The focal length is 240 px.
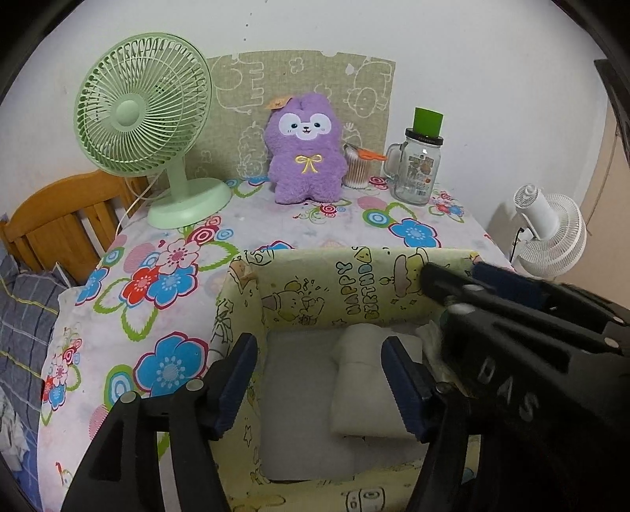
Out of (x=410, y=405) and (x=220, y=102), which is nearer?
(x=410, y=405)

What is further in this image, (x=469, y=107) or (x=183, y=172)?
(x=469, y=107)

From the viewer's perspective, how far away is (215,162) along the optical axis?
0.465m

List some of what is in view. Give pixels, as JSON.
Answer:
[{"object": "green fan", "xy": [140, 106]}]

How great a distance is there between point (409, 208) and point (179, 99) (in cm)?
41.9

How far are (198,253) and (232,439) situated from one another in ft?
0.905

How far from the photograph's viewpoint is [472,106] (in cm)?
39.9

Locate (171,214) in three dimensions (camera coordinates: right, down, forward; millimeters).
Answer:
(-250, -104, 352)

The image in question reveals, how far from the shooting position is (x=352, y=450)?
14.8cm

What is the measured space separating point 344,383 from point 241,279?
0.105 meters

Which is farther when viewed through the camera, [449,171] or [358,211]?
[449,171]

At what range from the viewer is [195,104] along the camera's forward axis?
0.225 m

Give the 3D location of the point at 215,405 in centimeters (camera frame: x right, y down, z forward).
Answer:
(-3.5, 4.4, 6.9)

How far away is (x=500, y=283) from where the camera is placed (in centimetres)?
11.5

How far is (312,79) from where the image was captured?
36.6cm

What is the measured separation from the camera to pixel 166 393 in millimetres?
173

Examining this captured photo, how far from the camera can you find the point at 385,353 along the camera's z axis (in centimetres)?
11.0

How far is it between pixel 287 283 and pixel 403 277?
8.9 centimetres
